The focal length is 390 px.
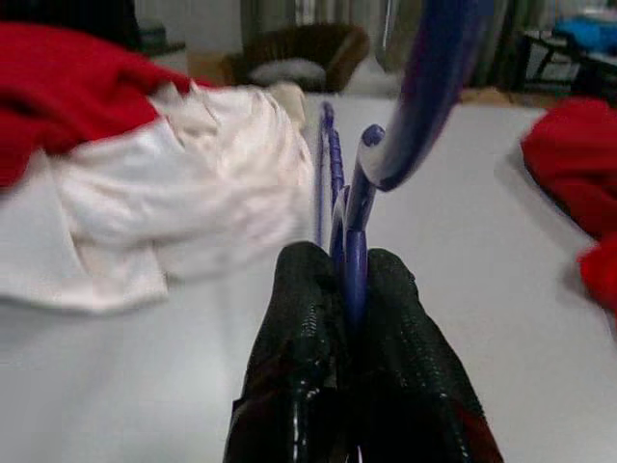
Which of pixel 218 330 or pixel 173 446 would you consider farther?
pixel 218 330

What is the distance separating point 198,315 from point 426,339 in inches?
7.48

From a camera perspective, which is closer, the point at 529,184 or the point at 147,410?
the point at 147,410

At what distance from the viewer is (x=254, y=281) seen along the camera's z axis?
10.19 inches

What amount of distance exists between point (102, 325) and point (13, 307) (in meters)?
0.060

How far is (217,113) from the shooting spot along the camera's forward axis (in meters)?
0.435

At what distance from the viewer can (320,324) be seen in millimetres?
64

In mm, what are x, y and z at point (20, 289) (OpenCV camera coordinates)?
(-163, 34, 217)

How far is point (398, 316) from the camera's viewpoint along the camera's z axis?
0.067m

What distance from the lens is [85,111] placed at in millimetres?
277

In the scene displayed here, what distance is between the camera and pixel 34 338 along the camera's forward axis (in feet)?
0.691

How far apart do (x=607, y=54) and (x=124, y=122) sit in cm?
142.7

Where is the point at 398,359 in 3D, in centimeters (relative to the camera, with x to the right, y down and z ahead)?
(1.4, 2.0, 6.0)

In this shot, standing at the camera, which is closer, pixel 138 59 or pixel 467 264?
pixel 467 264

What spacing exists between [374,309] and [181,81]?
0.433m

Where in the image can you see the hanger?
(349,206)

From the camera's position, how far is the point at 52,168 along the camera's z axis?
9.49 inches

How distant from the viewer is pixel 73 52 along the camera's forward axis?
1.080ft
